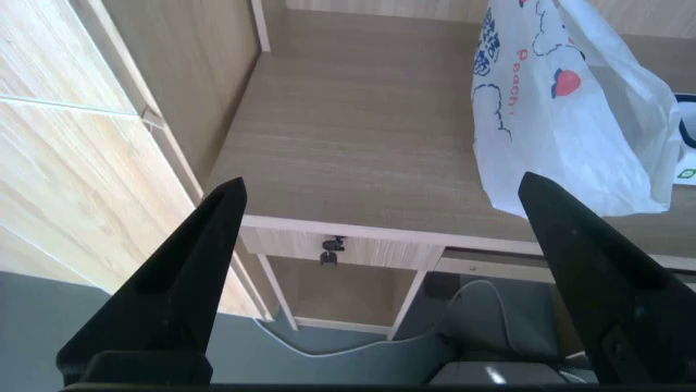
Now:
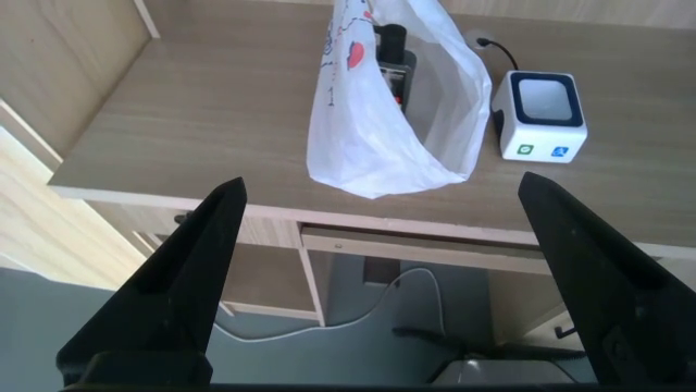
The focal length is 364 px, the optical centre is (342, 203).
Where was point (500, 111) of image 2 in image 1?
hidden
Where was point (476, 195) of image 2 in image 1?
[641, 221]
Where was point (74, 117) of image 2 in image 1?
[207, 136]
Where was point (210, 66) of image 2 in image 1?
[330, 83]
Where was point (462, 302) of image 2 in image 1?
[527, 315]
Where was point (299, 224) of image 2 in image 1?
[445, 248]
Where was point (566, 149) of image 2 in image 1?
out of view
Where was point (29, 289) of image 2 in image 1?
[83, 303]
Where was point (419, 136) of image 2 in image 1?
hidden
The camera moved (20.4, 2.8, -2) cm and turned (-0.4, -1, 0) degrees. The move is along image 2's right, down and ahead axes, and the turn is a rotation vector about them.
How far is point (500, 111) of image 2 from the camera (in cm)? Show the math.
Same point in image 1: hidden, so can't triangulate
Estimated depth ≈ 48.3 cm
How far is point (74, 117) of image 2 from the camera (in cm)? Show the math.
Same point in image 1: (207, 136)
Lens distortion: small
Without the rotation = (207, 136) rotated by (0.4, 1, 0) degrees = (214, 134)
Disparity in x = 214 - 74 = 140 px
Pixels from centre = 214 - 342 = -128 px
Depth = (focal length * move right - pixels from centre * move ahead) / disparity = (364 * 20.4 - (-128) * (-2)) / 140 = (7425.6 - 256) / 140 = 7169.6 / 140 = 51.2 cm
